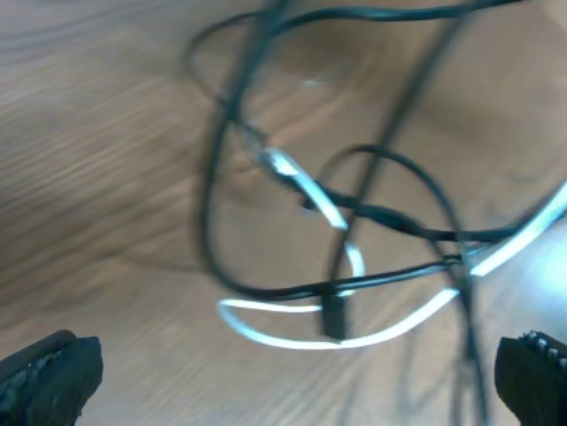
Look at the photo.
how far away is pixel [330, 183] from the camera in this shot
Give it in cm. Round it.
42 centimeters.

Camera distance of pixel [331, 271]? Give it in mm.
Roughly 378 millimeters from the viewpoint.

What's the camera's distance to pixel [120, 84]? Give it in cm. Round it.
Around 38 centimeters.

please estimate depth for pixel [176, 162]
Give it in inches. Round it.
The camera is 15 inches from pixel [176, 162].

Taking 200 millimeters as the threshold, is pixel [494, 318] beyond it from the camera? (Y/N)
Y

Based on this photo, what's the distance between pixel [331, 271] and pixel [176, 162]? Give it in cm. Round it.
They're about 16 centimeters apart.

